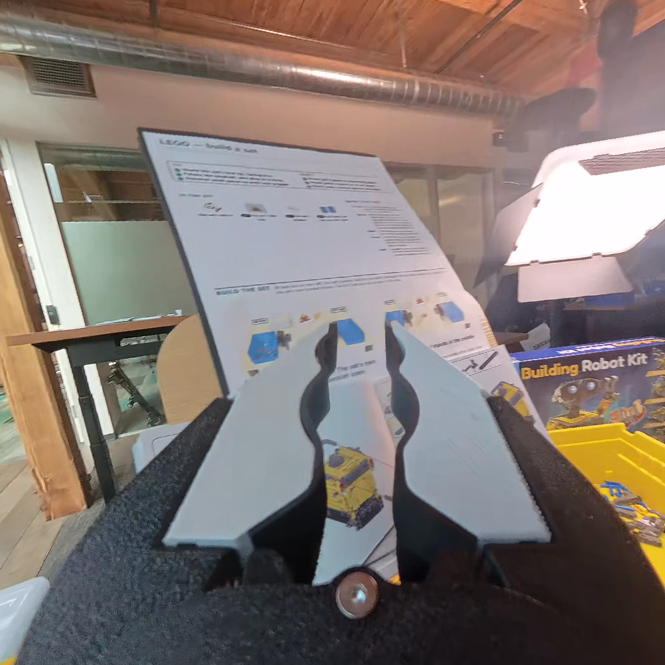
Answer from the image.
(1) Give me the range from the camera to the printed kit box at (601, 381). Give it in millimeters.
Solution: The depth is 533 millimeters.
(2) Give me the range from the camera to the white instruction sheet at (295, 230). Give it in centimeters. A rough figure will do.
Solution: Around 38 centimeters.
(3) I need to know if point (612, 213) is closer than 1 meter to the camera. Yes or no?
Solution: yes
